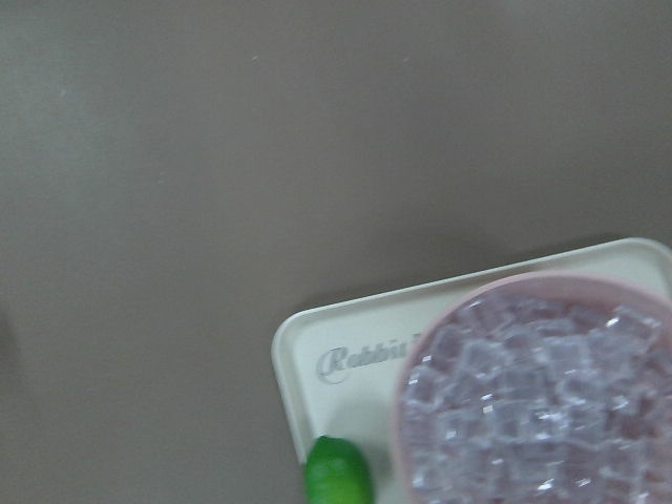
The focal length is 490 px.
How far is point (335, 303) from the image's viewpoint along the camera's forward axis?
1.224ft

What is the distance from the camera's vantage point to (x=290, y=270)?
38.2cm

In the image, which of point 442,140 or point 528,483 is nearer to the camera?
point 528,483

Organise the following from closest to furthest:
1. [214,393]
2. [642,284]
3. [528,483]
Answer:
[528,483]
[642,284]
[214,393]

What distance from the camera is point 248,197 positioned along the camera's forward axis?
15.27 inches

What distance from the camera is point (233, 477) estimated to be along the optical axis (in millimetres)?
382

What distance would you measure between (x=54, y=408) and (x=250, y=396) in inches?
6.82

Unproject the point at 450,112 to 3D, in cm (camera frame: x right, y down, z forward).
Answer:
(8.6, -10.6, 36.6)

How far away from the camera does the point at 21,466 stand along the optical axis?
1.355 feet

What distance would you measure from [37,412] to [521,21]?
49.8 centimetres

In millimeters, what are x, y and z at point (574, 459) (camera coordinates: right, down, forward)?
(143, 123, 293)

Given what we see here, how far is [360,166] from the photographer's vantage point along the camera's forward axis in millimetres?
375

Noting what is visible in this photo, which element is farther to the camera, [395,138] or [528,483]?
[395,138]

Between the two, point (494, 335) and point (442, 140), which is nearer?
point (494, 335)

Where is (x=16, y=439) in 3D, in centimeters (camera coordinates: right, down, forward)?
(-27.3, 15.7, 41.4)

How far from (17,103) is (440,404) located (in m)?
0.42

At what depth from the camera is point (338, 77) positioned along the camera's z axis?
0.38m

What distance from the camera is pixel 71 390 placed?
407 mm

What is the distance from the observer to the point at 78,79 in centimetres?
41.2

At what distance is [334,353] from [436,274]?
9.8 centimetres

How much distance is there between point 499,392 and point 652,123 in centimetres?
22.4

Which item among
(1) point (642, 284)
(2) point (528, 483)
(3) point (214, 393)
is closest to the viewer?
(2) point (528, 483)

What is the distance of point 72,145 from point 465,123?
1.056ft
